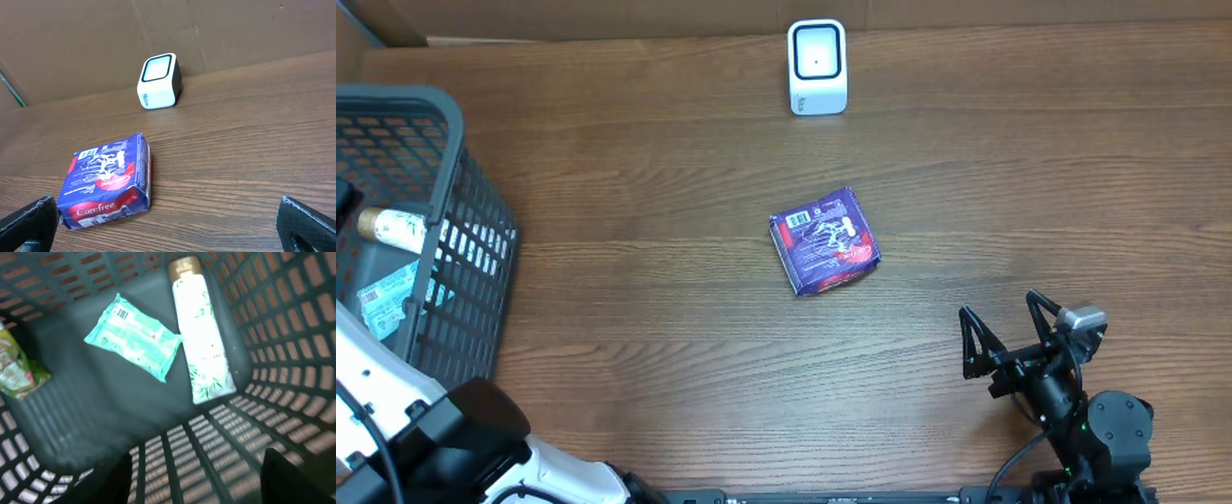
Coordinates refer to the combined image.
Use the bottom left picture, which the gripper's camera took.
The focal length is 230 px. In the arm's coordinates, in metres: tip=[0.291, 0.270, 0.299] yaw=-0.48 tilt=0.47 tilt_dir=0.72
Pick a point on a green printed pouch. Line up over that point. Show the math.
Green printed pouch: at (0, 352)
Spot straight below the gripper: (160, 398)
Error right in the image ≈ -0.180 m
Error up in the image ≈ 0.061 m
Image right, in the arm's axes = (cos(yaw), sin(yaw)) = (cos(-0.48), sin(-0.48)) = (0.887, -0.462)
Image up, in the arm's axes = (-sin(yaw), cos(yaw)) = (0.462, 0.887)
Move = error right × image right + error up × image up = -0.180 × (0.887, -0.462) + 0.061 × (0.462, 0.887) = (-0.131, 0.137) m
New position = tip + move = (0.291, 0.270) + (-0.131, 0.137) = (0.160, 0.407) m
Length of the move = √((-0.131)² + 0.137²) = 0.190 m
Lined up before the move (within 0.02 m)? 0.190 ≥ 0.02, so no
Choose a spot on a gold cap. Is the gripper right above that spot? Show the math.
Gold cap: at (185, 267)
Spot straight below the gripper: (160, 398)
Error right in the image ≈ 0.033 m
Error up in the image ≈ 0.191 m
Image right, in the arm's axes = (cos(yaw), sin(yaw)) = (cos(-0.48), sin(-0.48)) = (0.887, -0.462)
Image up, in the arm's axes = (-sin(yaw), cos(yaw)) = (0.462, 0.887)
Move = error right × image right + error up × image up = 0.033 × (0.887, -0.462) + 0.191 × (0.462, 0.887) = (0.118, 0.154) m
New position = tip + move = (0.291, 0.270) + (0.118, 0.154) = (0.409, 0.424) m
Length of the move = √(0.118² + 0.154²) = 0.194 m
Lined up (within 0.02 m)? 0.194 ≥ 0.02, so no
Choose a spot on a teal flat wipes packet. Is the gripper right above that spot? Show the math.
Teal flat wipes packet: at (131, 337)
Spot straight below the gripper: (160, 398)
Error right in the image ≈ -0.043 m
Error up in the image ≈ 0.091 m
Image right, in the arm's axes = (cos(yaw), sin(yaw)) = (cos(-0.48), sin(-0.48)) = (0.887, -0.462)
Image up, in the arm's axes = (-sin(yaw), cos(yaw)) = (0.462, 0.887)
Move = error right × image right + error up × image up = -0.043 × (0.887, -0.462) + 0.091 × (0.462, 0.887) = (0.004, 0.101) m
New position = tip + move = (0.291, 0.270) + (0.004, 0.101) = (0.295, 0.371) m
Length of the move = √(0.004² + 0.101²) = 0.101 m
Lined up (within 0.02 m)? 0.101 ≥ 0.02, so no
